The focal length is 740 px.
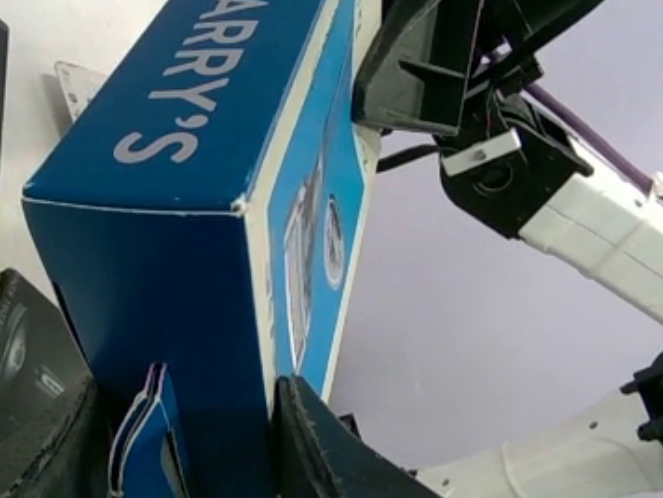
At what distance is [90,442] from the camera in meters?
0.109

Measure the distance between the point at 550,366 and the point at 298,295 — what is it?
78.6 centimetres

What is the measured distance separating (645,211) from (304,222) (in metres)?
0.337

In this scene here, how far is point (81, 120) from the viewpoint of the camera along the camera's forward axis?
0.377 feet

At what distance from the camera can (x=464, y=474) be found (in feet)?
1.908

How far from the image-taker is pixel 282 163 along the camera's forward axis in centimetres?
12.2

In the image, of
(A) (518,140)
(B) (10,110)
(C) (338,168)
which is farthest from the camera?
(B) (10,110)

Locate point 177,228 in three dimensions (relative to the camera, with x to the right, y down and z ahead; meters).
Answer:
(-0.021, -0.003, 0.099)

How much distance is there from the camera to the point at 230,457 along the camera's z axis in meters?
0.131

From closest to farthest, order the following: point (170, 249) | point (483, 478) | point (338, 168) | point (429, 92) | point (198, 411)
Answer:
point (170, 249), point (198, 411), point (338, 168), point (429, 92), point (483, 478)

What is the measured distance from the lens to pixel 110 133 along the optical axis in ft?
0.366

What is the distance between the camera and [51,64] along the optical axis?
0.590 meters

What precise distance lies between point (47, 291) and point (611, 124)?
24.64 inches

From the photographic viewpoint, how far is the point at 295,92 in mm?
128

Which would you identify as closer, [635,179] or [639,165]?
[635,179]

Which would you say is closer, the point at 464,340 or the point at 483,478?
the point at 483,478

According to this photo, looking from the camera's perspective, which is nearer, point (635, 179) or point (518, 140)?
point (518, 140)

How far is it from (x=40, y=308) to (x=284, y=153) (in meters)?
0.310

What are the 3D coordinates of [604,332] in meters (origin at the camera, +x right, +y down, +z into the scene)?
(0.301, 0.095, 0.861)

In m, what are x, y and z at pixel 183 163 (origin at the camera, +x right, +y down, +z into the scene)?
(-0.021, -0.012, 0.104)

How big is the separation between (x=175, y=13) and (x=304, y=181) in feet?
0.143

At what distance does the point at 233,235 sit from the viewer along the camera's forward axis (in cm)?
9.9

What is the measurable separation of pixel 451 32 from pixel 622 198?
175mm
